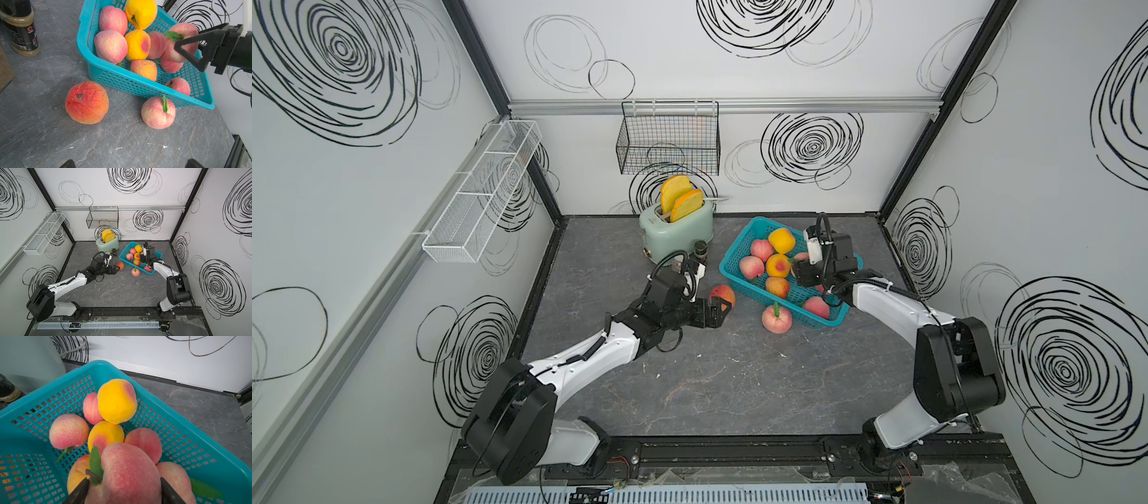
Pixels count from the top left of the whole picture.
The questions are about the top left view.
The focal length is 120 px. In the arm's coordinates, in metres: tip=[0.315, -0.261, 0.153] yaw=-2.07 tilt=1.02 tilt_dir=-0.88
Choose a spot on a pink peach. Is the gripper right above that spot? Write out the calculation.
Pink peach: pixel (171, 52)
Spot straight below the gripper: (88, 160)
Error right in the picture ≈ 0.129 m
Error up in the picture ≈ 0.210 m
Picture right, in the arm's axes = (cos(yaw), sin(yaw)) = (cos(-2.07), sin(-2.07)) = (-0.479, -0.878)
Picture up, in the arm's axes = (-sin(yaw), cos(yaw)) = (0.878, -0.479)
Move = error right · picture right + error up · picture up = 0.129 · (-0.479, -0.878) + 0.210 · (0.878, -0.479) = (0.123, -0.214) m
New position = tip + move = (0.315, -0.261) + (0.123, -0.214) = (0.438, -0.475) m
Distance to move = √(0.123² + (-0.214)²) = 0.247 m
Lined up (within 0.02 m)? 0.247 ≥ 0.02, so no
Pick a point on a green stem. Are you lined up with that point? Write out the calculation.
Green stem: pixel (165, 104)
Spot straight below the gripper: (88, 160)
Error right in the picture ≈ 0.135 m
Error up in the picture ≈ 0.105 m
Picture right, in the arm's axes = (cos(yaw), sin(yaw)) = (cos(-2.07), sin(-2.07)) = (-0.479, -0.878)
Picture up, in the arm's axes = (-sin(yaw), cos(yaw)) = (0.878, -0.479)
Move = error right · picture right + error up · picture up = 0.135 · (-0.479, -0.878) + 0.105 · (0.878, -0.479) = (0.028, -0.169) m
New position = tip + move = (0.315, -0.261) + (0.028, -0.169) = (0.343, -0.430) m
Distance to move = √(0.028² + (-0.169)²) = 0.171 m
Lined up (within 0.02 m)? 0.171 ≥ 0.02, so no
